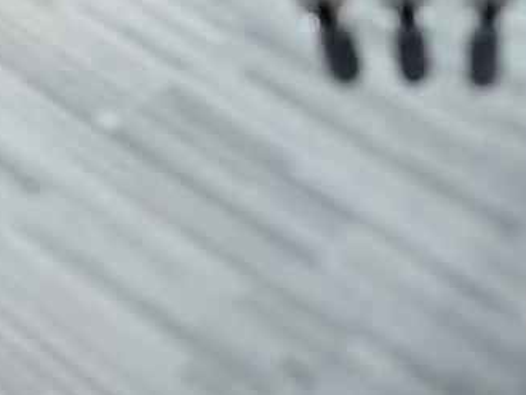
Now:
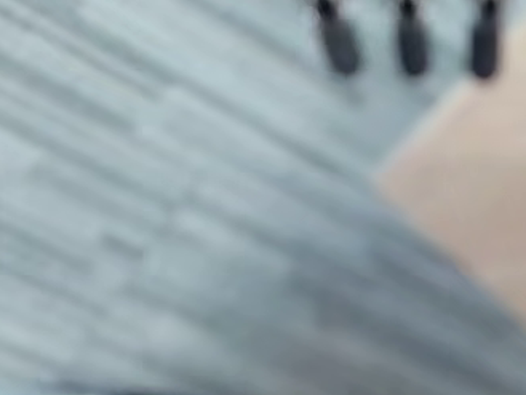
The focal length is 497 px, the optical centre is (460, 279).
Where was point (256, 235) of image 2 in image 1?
[414, 366]
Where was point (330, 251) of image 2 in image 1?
[483, 387]
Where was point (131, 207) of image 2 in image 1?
[310, 334]
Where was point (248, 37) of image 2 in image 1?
[426, 179]
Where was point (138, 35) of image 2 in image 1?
[336, 183]
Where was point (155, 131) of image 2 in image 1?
[339, 266]
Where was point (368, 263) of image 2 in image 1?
out of view
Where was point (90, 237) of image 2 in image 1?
[273, 361]
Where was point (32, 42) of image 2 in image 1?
[256, 192]
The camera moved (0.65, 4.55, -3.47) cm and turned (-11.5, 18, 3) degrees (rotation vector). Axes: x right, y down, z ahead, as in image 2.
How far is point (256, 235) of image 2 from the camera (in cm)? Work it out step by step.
In image 1: (414, 366)
Lens distortion: small
Corrected for the turn = (414, 366) rotated by (11.5, -18, -3) degrees = (250, 274)
Disparity in y = 274 − 235 = 39 px
Pixels from centre = 274 − 279 = -5 px
Depth = (focal length × move down − pixels from centre × move ahead) ÷ disparity = (497 × 4.55 − (-5) × (-3.47)) ÷ 39 = (2261.35 − 17.35) ÷ 39 = 2244 ÷ 39 = 57.5 cm
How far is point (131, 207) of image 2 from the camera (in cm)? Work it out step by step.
In image 1: (310, 334)
Lens distortion: small
Corrected for the turn = (310, 334) rotated by (11.5, -18, -3) degrees = (116, 247)
Disparity in y = 247 − 207 = 40 px
Pixels from centre = 247 − 279 = -32 px
Depth = (focal length × move down − pixels from centre × move ahead) ÷ disparity = (497 × 4.55 − (-32) × (-3.47)) ÷ 40 = (2261.35 − 111.04) ÷ 40 = 2150.31 ÷ 40 = 53.8 cm
